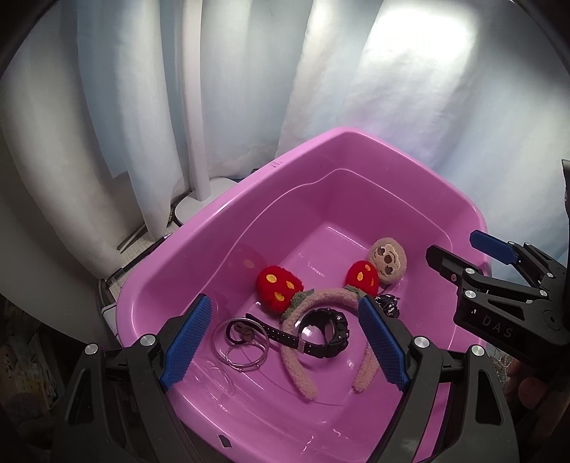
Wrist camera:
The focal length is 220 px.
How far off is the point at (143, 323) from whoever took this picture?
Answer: about 10.8 cm
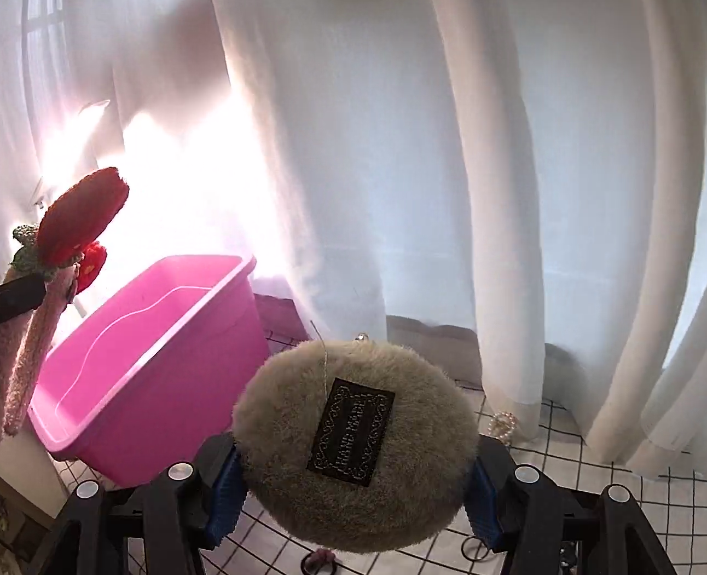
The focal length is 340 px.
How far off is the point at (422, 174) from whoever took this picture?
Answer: about 32.6 cm
